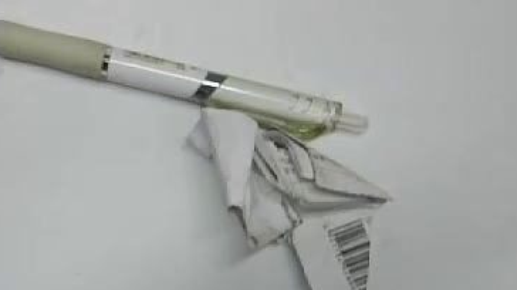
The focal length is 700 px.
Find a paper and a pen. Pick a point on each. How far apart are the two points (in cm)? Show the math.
Paper: pixel (291, 194), depth ≈ 24.4 cm
Pen: pixel (307, 115), depth ≈ 25.2 cm
Offset across the image ≈ 2.9 cm
Depth offset = 25.2 - 24.4 = 0.8 cm
Total distance = √(offset across the image² + depth offset²) = √(2.9² + 0.8²) = 3.0 cm
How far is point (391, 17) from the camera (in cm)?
25.2
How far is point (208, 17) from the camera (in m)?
0.245
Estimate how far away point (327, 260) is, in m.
0.256
